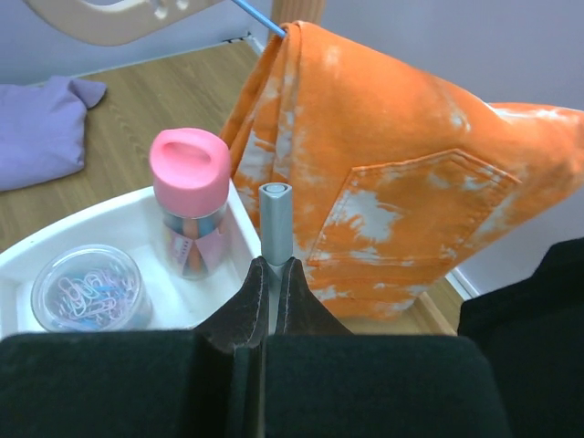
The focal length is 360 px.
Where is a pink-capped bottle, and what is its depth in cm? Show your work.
Location: (189, 157)
Edges: (158, 203), (225, 203)
Size in the image = 225 − 158 = 67 px
Actual size ≈ 3.7 cm
Depth = focal length × actual size ÷ size in the image = 360 × 3.7 ÷ 67 = 19.9 cm
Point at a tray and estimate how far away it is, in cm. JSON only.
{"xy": [124, 223], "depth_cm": 25.0}
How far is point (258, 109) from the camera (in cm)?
23.3
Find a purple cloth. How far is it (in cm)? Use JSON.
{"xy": [41, 118], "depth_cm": 52.0}
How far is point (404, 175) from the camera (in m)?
0.252
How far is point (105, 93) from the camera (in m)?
0.627
